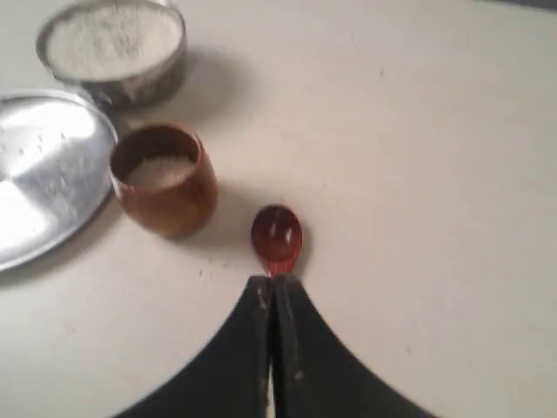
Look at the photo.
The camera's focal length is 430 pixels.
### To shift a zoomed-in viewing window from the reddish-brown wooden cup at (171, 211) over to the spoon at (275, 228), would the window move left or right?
right

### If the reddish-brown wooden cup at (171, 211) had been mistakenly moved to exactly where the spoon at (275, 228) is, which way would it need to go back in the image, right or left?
left

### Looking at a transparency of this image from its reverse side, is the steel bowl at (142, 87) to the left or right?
right

